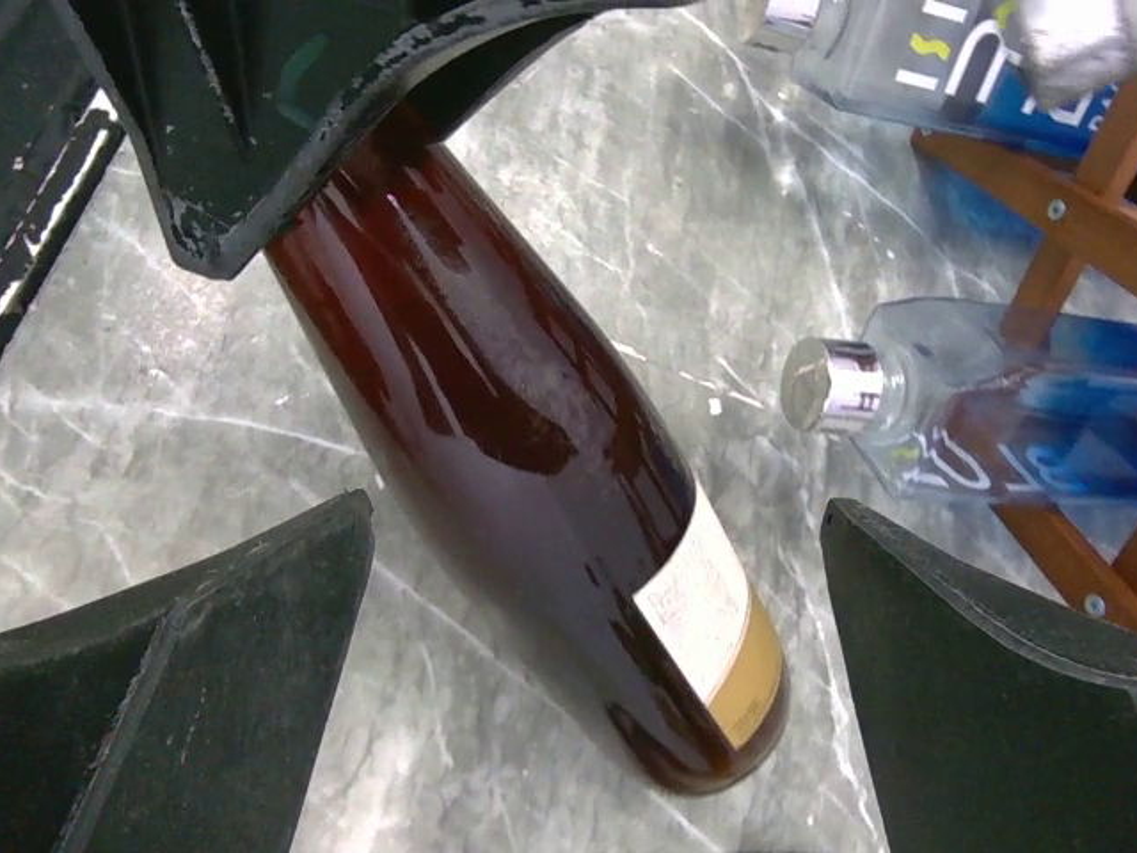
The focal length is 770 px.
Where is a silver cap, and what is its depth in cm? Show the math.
Location: (835, 374)
Edges: (780, 384), (883, 384)
Span in the image = 883 - 780 = 103 px
True span: about 3.7 cm
Depth = focal length * true span / span in the image = 770 * 3.7 / 103 = 27.7 cm
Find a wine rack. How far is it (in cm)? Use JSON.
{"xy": [1132, 226], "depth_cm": 27.6}
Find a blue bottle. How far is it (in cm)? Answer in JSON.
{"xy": [986, 418], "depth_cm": 26.7}
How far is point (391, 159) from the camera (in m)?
0.150
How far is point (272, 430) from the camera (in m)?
0.285
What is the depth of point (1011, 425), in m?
0.272
